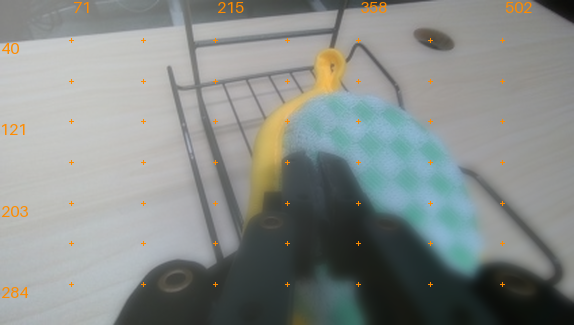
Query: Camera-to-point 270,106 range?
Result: About 254 mm.
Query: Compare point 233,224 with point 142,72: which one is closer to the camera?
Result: Point 233,224.
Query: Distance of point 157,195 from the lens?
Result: About 193 mm.
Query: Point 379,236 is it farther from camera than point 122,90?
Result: No.
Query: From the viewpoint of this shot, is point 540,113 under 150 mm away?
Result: No.
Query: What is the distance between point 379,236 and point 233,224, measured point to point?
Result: About 134 mm.
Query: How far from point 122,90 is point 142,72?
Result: About 27 mm.
